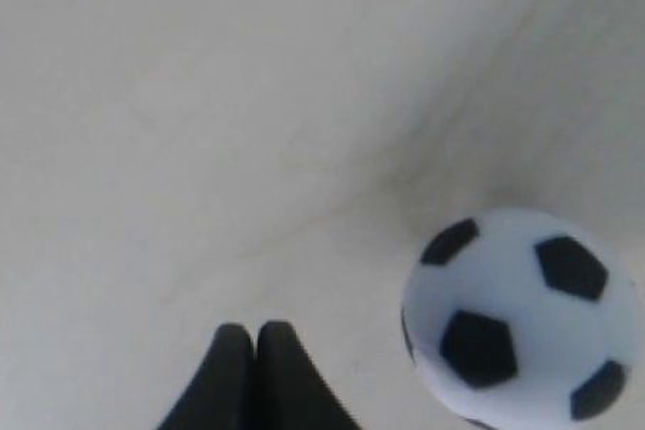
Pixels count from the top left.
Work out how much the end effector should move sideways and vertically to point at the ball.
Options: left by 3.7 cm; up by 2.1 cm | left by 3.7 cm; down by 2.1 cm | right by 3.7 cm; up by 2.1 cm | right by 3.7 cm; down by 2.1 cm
right by 3.7 cm; up by 2.1 cm
